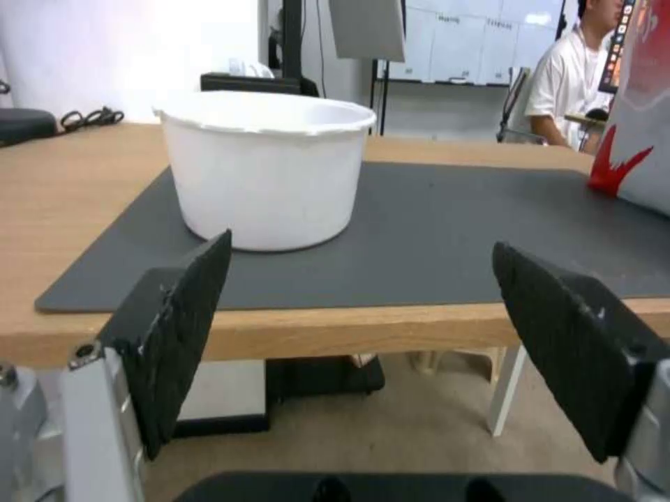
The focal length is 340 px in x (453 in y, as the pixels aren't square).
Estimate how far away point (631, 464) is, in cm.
7.3
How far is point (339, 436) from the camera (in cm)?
115.8
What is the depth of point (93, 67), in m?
0.767
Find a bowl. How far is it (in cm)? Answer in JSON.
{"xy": [266, 168], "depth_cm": 29.4}
